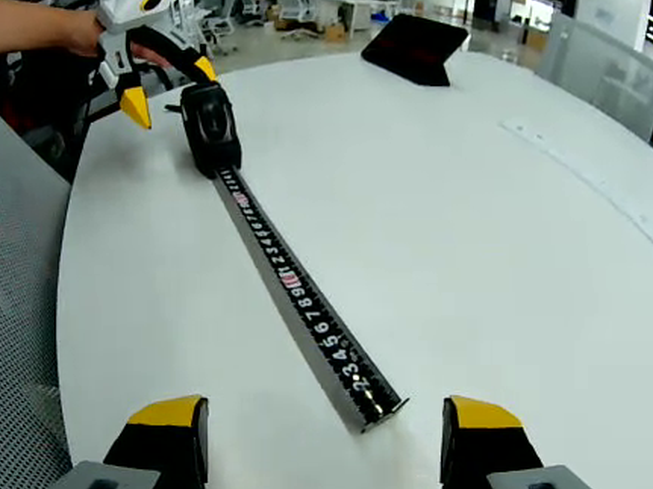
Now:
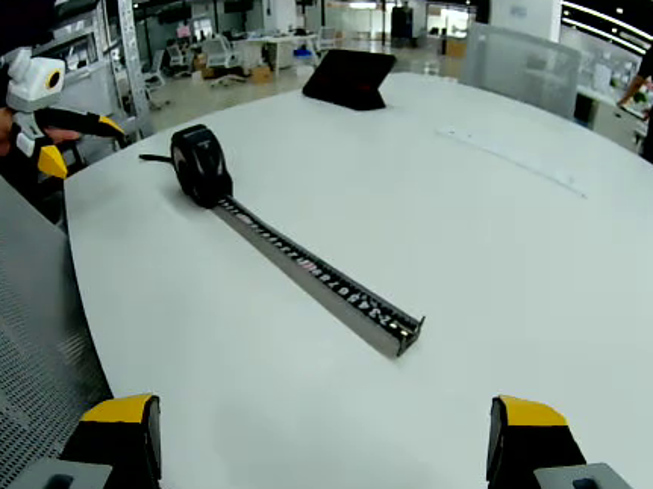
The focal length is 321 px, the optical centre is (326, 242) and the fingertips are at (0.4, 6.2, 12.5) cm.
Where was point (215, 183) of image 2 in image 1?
[219, 152]
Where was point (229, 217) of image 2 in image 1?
[226, 194]
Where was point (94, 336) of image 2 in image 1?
[59, 306]
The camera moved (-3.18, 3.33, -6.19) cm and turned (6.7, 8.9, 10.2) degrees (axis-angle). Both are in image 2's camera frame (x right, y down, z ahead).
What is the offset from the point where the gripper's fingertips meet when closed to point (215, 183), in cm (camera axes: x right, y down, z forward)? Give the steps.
Same point in image 1: (219, 152)
Lens distortion: small
Corrected for the turn = (219, 152) rotated by (-6.7, -8.9, -10.2) degrees = (152, 212)
Disparity in x = 152 - 215 = -63 px
Pixels from centre = 152 - 326 = -174 px
Depth = (focal length × move right - pixels from centre × move ahead) / disparity = (321 × (-3.18) - (-174) × (-6.19)) / (-63) = (-1020.78 - 1077.06) / (-63) = -2097.84 / (-63) = 33.3 cm
Right of the camera ≈ -12.0 cm
Down from the camera ≈ -6.4 cm
Offset = (right, down, depth) - fingertips = (-12.0, -6.4, 33.3) - (0.4, 6.2, 12.5) = (-12.4, -12.6, 20.8) cm
Is that point where the fingertips would close? no
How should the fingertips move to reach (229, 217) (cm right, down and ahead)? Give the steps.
Same point in image 1: (226, 194)
Lens distortion: small
Corrected for the turn = (226, 194) rotated by (-6.7, -8.9, -10.2) degrees = (165, 254)
Disparity in x = 165 - 229 = -64 px
Pixels from centre = 165 - 326 = -161 px
Depth = (focal length × move right - pixels from centre × move ahead) / disparity = (321 × (-3.18) - (-161) × (-6.19)) / (-64) = (-1020.78 - 996.59) / (-64) = -2017.37 / (-64) = 31.5 cm
Right of the camera ≈ -9.8 cm
Down from the camera ≈ -2.5 cm
Offset = (right, down, depth) - fingertips = (-9.8, -2.5, 31.5) - (0.4, 6.2, 12.5) = (-10.2, -8.7, 19.0) cm
Is that point where the fingertips would close? no
